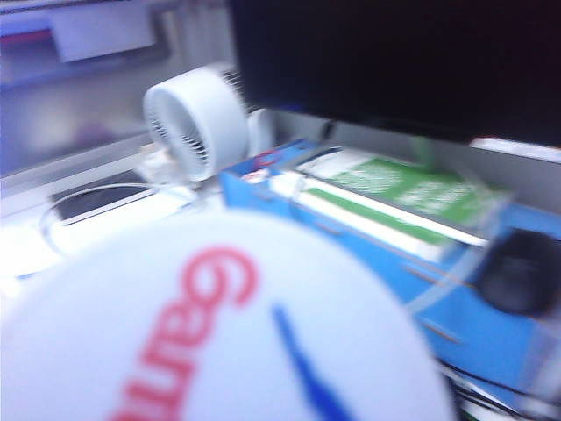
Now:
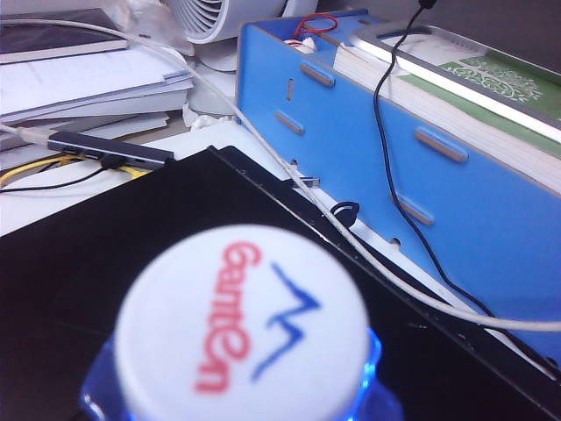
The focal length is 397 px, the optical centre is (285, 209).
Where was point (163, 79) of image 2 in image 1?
[178, 209]
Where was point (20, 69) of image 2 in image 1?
[88, 223]
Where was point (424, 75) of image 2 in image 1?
[321, 186]
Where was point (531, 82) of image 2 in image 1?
[399, 173]
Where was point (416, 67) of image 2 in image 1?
[317, 182]
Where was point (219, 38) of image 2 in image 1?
[212, 175]
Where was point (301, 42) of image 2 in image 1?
[258, 173]
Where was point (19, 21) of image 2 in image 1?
[83, 191]
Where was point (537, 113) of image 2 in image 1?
[383, 198]
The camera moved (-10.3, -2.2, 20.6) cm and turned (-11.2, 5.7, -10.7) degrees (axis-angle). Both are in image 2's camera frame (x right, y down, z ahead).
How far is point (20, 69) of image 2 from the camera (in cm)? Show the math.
Same point in image 1: (88, 223)
Lens distortion: small
With the camera's turn undone = (88, 223) rotated by (11.2, -5.7, 10.7) degrees = (39, 100)
Shift in y = 100 - 69 = 31 px
Pixels from centre = 100 - 209 = -109 px
Depth = (focal length × move down - pixels from centre × move ahead) / shift = (397 × (-2.2) - (-109) × 20.6) / 31 = (-873.4 - (-2245.4)) / 31 = 1372 / 31 = 44.3 cm
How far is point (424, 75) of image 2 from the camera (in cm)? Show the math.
Same point in image 1: (321, 186)
Lens distortion: small
With the camera's turn undone = (321, 186) rotated by (11.2, -5.7, 10.7) degrees = (293, 111)
Shift in x = 293 - 424 = -131 px
Pixels from centre = 293 - 285 = 8 px
Depth = (focal length × move right - pixels from centre × move ahead) / shift = (397 × (-10.3) - 8 × 20.6) / (-131) = (-4089.1 - 164.8) / (-131) = -4253.9 / (-131) = 32.5 cm
